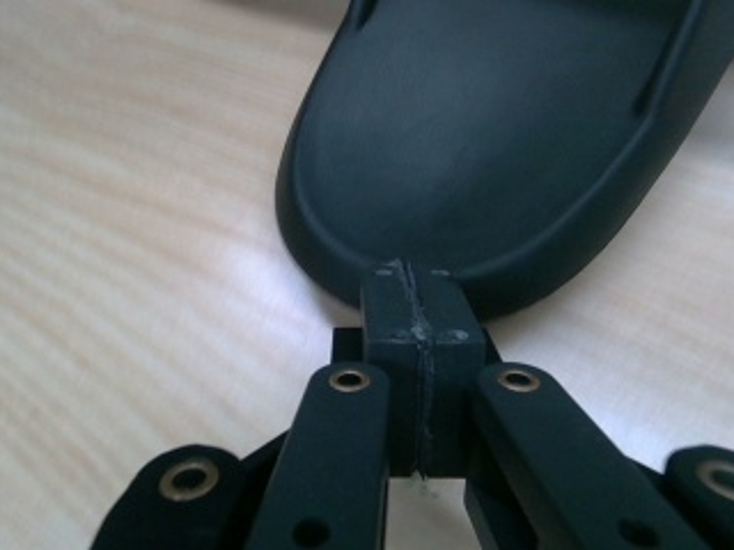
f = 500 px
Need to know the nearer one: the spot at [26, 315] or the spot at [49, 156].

The spot at [26, 315]

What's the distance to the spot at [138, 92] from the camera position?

18.1 centimetres

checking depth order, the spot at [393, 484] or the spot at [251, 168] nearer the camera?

The spot at [393, 484]

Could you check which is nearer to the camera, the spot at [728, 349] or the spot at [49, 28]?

The spot at [728, 349]

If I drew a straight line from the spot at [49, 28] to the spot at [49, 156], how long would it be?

7.5 centimetres

